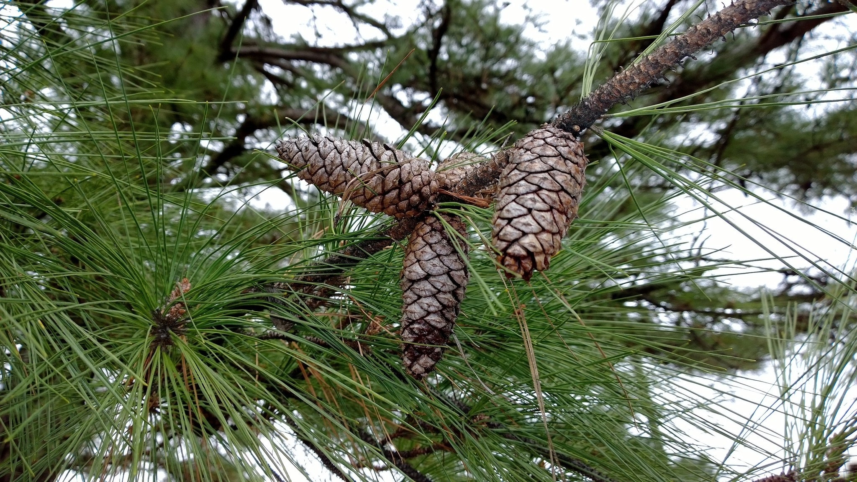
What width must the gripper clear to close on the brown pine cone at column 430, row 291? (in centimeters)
3.6 cm
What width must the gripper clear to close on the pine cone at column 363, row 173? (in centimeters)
3.8 cm
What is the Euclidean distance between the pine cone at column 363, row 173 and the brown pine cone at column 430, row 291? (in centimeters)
8.2 cm
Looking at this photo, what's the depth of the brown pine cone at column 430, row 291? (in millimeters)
480 mm
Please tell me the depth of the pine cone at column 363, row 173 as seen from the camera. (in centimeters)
48.9 cm
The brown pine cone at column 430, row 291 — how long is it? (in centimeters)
9.8 cm
